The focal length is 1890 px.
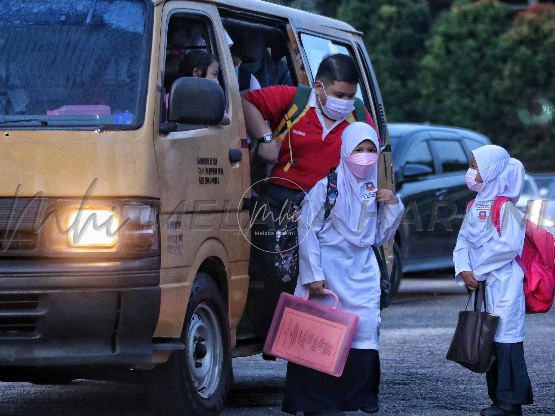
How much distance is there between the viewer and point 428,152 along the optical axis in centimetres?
2283

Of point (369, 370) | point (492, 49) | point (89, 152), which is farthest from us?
point (492, 49)

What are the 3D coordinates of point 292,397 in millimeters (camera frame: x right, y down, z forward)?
(81, 1037, 10297)

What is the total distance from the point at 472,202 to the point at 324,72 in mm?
1182

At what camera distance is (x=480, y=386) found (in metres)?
12.5

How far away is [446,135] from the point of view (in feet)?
78.5

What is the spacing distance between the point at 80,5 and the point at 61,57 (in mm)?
445

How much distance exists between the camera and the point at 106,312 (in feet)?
27.3

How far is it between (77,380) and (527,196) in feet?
102

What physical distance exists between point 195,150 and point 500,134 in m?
66.0

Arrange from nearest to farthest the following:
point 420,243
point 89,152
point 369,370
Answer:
point 89,152
point 369,370
point 420,243

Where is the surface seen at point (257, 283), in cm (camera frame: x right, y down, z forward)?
(-12, 46, 1144)

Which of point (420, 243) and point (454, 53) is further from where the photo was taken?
point (454, 53)

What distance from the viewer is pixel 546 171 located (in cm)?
7489

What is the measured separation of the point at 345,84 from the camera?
34.8ft

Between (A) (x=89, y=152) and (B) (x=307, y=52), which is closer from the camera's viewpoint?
(A) (x=89, y=152)

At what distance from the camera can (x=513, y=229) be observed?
10.6 m

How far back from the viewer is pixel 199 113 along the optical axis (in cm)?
909

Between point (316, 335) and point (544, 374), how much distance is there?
3563 millimetres

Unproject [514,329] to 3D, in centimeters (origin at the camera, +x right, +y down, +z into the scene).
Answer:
(133, 68, 1056)

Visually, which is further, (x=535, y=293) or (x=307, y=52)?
(x=307, y=52)

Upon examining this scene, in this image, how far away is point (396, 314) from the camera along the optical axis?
783 inches

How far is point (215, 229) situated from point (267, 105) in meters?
1.23
